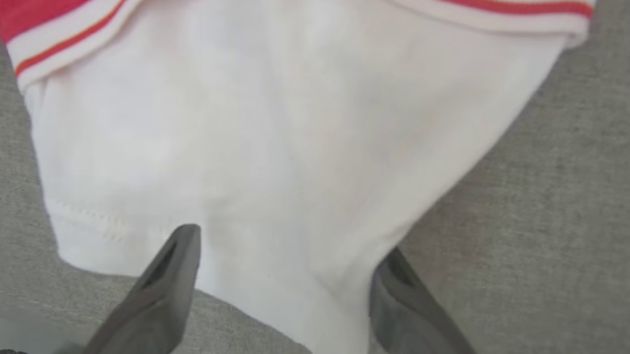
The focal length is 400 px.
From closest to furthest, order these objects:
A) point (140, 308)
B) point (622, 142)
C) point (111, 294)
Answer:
point (140, 308), point (622, 142), point (111, 294)

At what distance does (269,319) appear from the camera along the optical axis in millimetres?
114

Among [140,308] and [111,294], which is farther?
[111,294]

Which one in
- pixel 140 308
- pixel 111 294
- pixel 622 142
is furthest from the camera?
pixel 111 294

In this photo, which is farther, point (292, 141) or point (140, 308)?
point (292, 141)

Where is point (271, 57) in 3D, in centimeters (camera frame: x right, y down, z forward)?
(-1.0, -2.8, 9.4)

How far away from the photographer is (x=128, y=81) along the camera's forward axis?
3.97 inches

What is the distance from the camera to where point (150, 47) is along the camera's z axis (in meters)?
0.098

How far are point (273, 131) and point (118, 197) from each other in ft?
0.149

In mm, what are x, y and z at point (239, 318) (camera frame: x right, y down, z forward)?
(-25, 46, 126)

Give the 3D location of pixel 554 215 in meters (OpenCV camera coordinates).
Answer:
(0.059, 0.010, 0.100)

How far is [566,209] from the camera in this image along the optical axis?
0.099 m

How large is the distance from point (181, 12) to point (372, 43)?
46 millimetres

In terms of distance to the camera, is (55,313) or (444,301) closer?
(444,301)

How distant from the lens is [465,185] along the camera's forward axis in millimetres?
104

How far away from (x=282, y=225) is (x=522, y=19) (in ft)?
0.238

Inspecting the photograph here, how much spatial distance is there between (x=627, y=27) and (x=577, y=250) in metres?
0.054

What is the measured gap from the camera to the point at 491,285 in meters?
0.105

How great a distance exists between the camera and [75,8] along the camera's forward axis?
0.106m

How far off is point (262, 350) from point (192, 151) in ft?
0.238

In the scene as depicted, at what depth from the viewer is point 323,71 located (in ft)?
0.300

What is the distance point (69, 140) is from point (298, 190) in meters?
0.063

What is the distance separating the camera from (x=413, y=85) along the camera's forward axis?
0.091m
